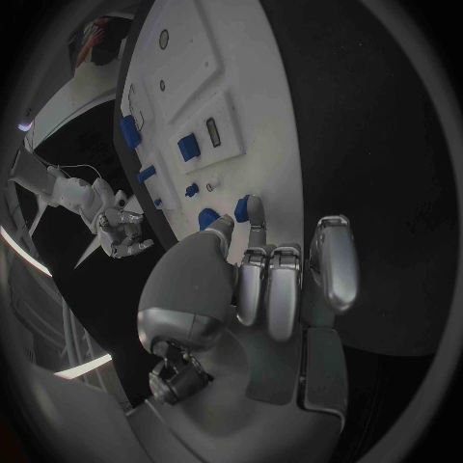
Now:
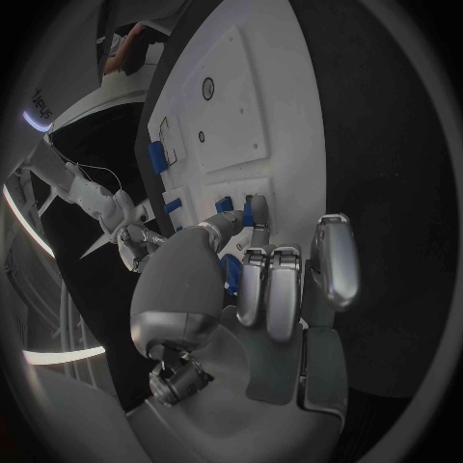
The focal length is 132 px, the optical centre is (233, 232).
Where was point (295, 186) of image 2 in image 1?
[253, 89]
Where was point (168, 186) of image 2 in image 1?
[143, 159]
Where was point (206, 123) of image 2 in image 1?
[165, 70]
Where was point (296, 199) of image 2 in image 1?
[257, 102]
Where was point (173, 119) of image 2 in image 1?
[138, 84]
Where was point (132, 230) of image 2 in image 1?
[110, 214]
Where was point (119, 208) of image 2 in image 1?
[97, 196]
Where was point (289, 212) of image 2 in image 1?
[253, 122]
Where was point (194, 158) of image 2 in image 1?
[160, 114]
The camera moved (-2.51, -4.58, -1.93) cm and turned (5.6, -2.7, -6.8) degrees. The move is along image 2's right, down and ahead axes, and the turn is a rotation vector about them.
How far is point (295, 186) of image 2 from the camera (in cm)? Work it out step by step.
Match in image 1: (253, 89)
Lens distortion: too large to triangulate
Depth by eye ≈ 10.6 cm
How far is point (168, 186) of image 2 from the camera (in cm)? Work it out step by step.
Match in image 1: (143, 159)
Lens distortion: too large to triangulate
Depth by eye ≈ 31.5 cm
